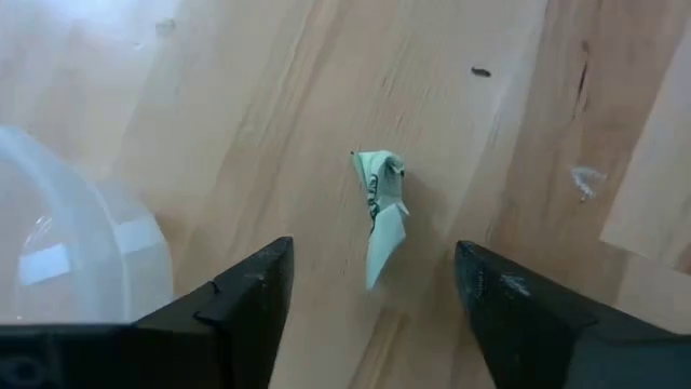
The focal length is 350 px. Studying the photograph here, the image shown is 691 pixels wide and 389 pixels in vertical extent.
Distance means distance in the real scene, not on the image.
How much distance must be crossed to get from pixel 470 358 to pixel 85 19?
21.0cm

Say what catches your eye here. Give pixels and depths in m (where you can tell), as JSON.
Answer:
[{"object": "crumpled pale-green paper sachet", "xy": [383, 211], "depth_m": 0.116}, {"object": "clear round plastic cup", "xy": [65, 249]}]

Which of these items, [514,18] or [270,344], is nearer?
[270,344]

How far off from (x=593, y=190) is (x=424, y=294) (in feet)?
0.22

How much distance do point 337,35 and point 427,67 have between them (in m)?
0.04

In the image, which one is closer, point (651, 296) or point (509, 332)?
point (509, 332)

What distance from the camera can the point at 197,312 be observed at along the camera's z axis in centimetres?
6.1

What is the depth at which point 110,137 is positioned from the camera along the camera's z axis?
0.15m

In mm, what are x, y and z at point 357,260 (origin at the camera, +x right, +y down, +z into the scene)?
(4, 23, 126)

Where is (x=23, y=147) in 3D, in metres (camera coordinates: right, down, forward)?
(-0.142, -0.022, 0.152)

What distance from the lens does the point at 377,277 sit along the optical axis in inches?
4.70

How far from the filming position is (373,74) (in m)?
0.13

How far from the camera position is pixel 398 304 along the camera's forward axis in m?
0.12

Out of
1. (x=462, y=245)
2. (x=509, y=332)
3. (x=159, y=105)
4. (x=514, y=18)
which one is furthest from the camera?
(x=159, y=105)

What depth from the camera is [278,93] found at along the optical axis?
0.14 metres

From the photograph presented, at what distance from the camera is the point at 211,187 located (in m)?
0.14

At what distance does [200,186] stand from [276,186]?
0.105 feet

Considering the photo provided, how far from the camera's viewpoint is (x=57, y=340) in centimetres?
3.5
